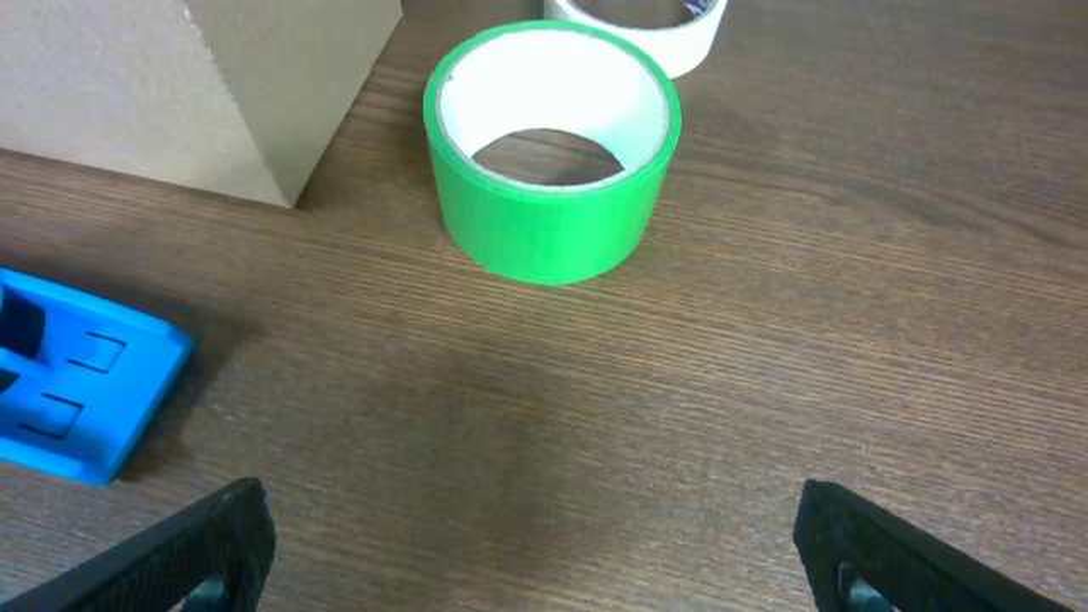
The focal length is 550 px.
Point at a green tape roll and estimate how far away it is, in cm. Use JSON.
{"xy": [541, 75], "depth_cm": 22.5}
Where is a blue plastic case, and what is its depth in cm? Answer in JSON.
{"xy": [92, 356], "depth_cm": 18.1}
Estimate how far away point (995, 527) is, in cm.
17.9
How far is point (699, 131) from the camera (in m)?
0.256
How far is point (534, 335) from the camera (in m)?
0.204
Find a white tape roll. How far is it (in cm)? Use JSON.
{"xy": [677, 45], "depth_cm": 25.7}
